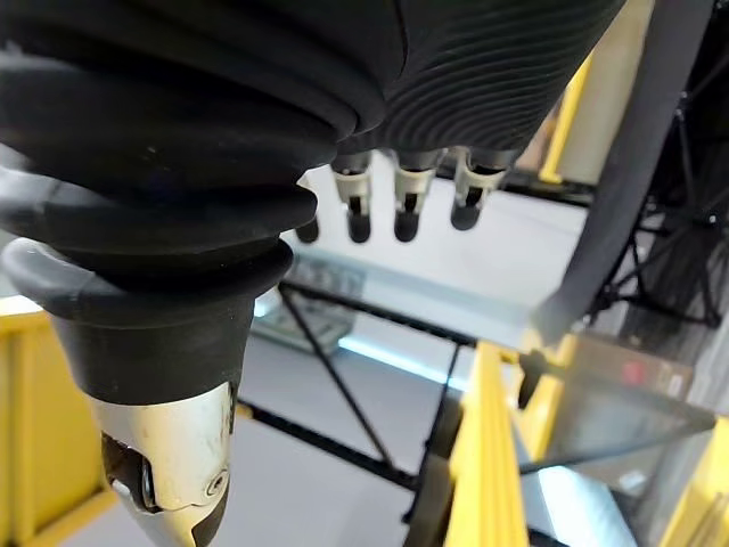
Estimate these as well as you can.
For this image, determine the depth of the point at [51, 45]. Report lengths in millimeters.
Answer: 37 mm
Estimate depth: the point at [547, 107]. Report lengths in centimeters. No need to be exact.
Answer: 9 cm
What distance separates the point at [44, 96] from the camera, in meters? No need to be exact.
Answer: 0.04 m
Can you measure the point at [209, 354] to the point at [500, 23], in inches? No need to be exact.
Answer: 3 in
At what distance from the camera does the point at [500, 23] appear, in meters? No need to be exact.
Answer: 0.06 m
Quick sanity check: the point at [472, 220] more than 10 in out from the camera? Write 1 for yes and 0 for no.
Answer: 0
